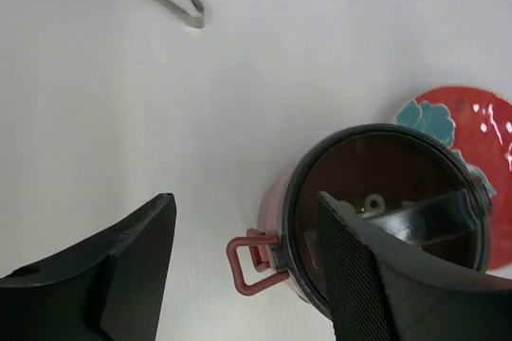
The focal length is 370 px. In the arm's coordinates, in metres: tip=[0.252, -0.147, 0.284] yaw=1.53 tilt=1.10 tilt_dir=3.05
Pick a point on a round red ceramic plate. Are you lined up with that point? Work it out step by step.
Round red ceramic plate: at (484, 130)
Where the gripper would land if it went straight down: (221, 226)
Error right in the picture ≈ 0.316 m
Error up in the picture ≈ 0.114 m
Picture right, in the arm's axes = (cos(yaw), sin(yaw)) = (cos(1.53), sin(1.53)) = (0.041, 0.999)
Picture up, in the arm's axes = (-sin(yaw), cos(yaw)) = (-0.999, 0.041)
Move = error right × picture right + error up × picture up = 0.316 × (0.041, 0.999) + 0.114 × (-0.999, 0.041) = (-0.101, 0.320) m
Target = tip + move = (0.252, -0.147) + (-0.101, 0.320) = (0.151, 0.173) m
Length of the move = √((-0.101)² + 0.320²) = 0.336 m
Lined up (within 0.02 m)? 0.336 ≥ 0.02, so no
